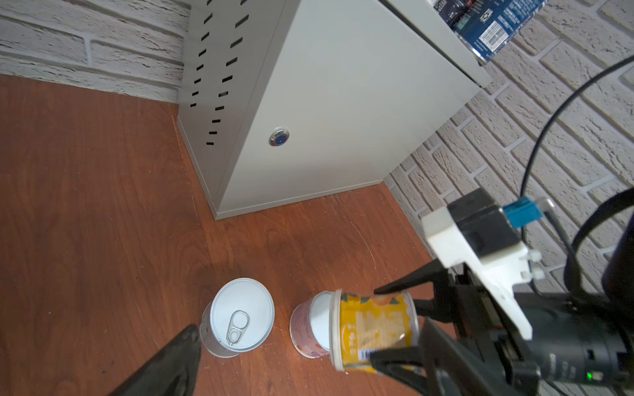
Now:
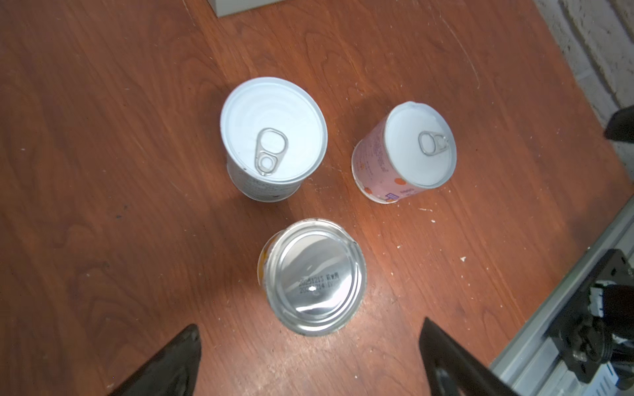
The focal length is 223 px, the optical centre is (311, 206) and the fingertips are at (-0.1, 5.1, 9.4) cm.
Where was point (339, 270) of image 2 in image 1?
out of view
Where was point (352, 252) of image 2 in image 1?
out of view
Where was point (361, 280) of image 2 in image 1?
out of view
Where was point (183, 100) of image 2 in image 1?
[179, 275]
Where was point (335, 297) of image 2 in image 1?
out of view
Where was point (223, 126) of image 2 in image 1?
[211, 310]
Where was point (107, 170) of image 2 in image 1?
[108, 330]
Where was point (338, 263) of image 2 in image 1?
out of view
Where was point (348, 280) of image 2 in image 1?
out of view
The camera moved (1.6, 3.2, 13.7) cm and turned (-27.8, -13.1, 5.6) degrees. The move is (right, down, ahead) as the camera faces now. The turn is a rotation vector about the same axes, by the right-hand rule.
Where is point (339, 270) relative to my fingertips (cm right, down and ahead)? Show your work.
Match in image 1: out of view, so can't triangulate
Estimated depth ≈ 14.0 cm
Right of the camera ≈ 1.8 cm
Down from the camera ≈ 3.8 cm
From the fingertips = (right, down, depth) − fingertips = (1.8, 3.8, 14.0) − (-0.1, 5.1, 9.4) = (1.9, -1.3, 4.6) cm
Between the fingers? no
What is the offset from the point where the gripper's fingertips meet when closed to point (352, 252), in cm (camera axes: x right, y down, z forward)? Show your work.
Match in image 1: out of view, so can't triangulate
Estimated depth ≈ 14.5 cm
Right of the camera ≈ 2.7 cm
Down from the camera ≈ 2.8 cm
From the fingertips = (right, down, depth) − fingertips = (2.7, 2.8, 14.5) − (-0.1, 5.1, 9.4) = (2.8, -2.3, 5.1) cm
Between the fingers? no
